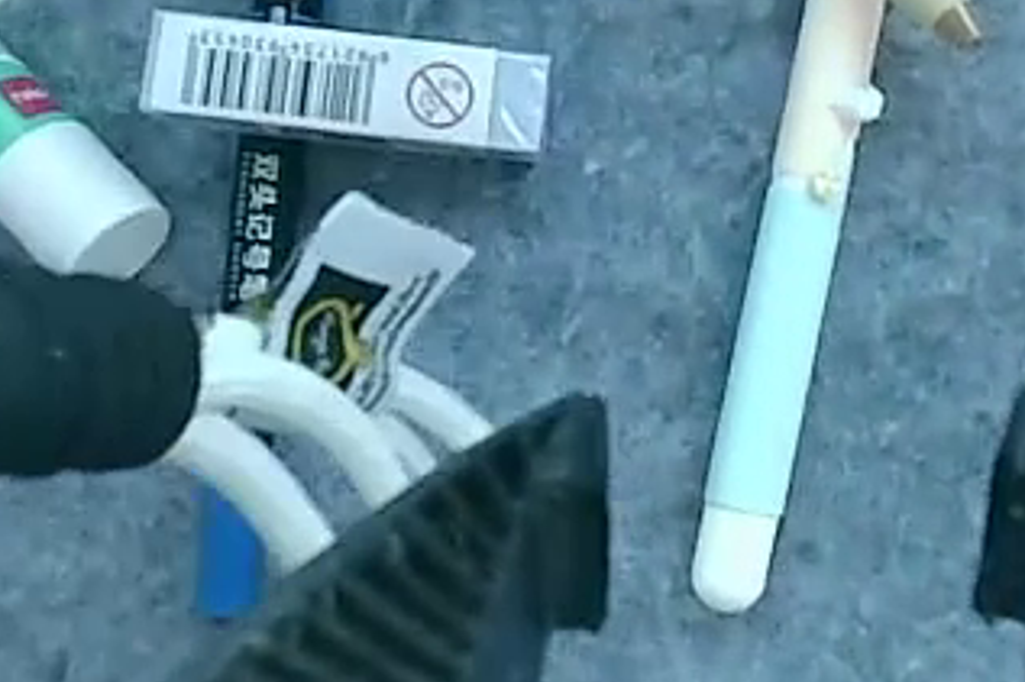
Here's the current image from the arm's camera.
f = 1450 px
Q: Depth estimate for the small white barcoded box, please. No need to be exact.
A: 9 inches.
Q: How long is the small white barcoded box in reality? No need to be exact.
A: 2 inches.
Q: How far is the pale pen from me, looking through this camera? No need to be exact.
A: 9 inches.
Q: What's the distance between the small white barcoded box at x=344, y=85 and the green-and-white stick at x=27, y=156? No need to be exact.
A: 2 inches.
